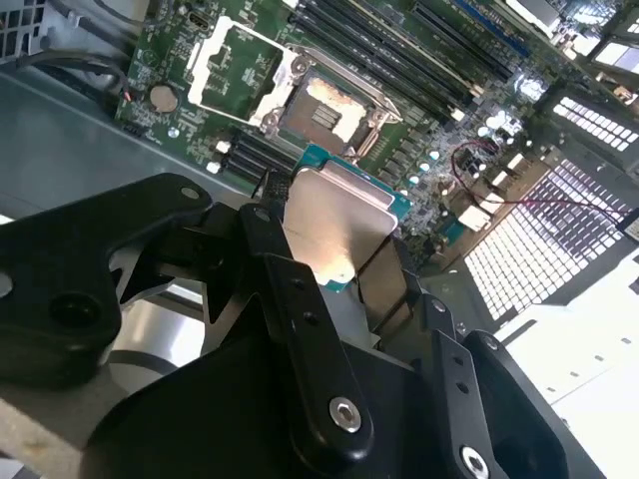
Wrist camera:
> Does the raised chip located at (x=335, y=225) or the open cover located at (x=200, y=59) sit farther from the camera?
the open cover
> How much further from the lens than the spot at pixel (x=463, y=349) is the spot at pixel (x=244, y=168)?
23.5 cm
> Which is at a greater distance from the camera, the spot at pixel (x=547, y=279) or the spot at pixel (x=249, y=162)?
the spot at pixel (x=249, y=162)
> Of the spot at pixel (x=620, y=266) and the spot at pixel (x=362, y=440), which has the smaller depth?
the spot at pixel (x=362, y=440)
